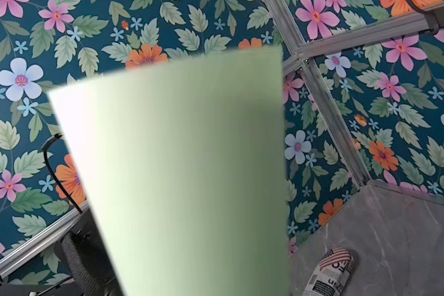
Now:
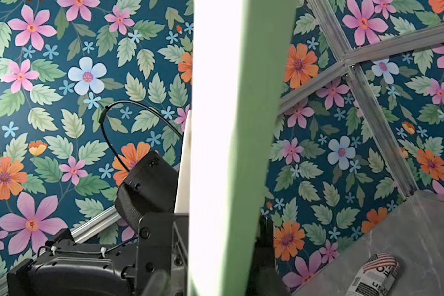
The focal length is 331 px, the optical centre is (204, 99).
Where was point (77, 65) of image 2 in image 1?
[8, 67]
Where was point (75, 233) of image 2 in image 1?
[12, 256]
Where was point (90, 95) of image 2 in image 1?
[25, 101]
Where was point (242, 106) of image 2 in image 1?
moved
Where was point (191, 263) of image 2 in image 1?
moved
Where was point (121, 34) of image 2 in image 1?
[59, 31]
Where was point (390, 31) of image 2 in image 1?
[341, 25]
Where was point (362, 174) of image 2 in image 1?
[317, 167]
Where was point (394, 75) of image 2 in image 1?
[346, 69]
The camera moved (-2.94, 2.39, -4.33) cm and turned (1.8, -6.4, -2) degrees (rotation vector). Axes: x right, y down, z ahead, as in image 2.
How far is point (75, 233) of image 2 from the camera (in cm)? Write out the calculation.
Same point in image 1: (12, 256)
Lens distortion: small, but non-square pixels can throw off triangulation
Depth ≈ 75.8 cm
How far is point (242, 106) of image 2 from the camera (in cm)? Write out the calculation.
Same point in image 1: it moved, so can't triangulate
Depth ≈ 7.1 cm
